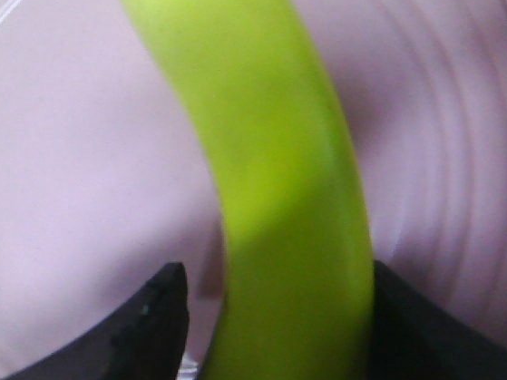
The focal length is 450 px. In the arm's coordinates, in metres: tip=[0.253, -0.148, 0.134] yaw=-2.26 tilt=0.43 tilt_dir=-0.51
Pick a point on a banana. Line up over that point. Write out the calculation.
Banana: at (280, 218)
Going straight down, the gripper lands at: (270, 316)
Gap right in the picture ≈ 0.002 m
Gap up in the picture ≈ 0.025 m
Picture right, in the arm's axes = (cos(yaw), sin(yaw)) = (cos(-2.26), sin(-2.26)) = (-0.636, -0.772)
Picture up, in the arm's axes = (-sin(yaw), cos(yaw)) = (0.772, -0.636)
Move = gap right × picture right + gap up × picture up = 0.002 × (-0.636, -0.772) + 0.025 × (0.772, -0.636) = (0.018, -0.017) m
New position = tip + move = (0.253, -0.148) + (0.018, -0.017) = (0.271, -0.165) m
Distance to move = √(0.018² + (-0.017)²) = 0.025 m
Lined up to begin with (within 0.02 m)? 0.025 ≥ 0.02, so no
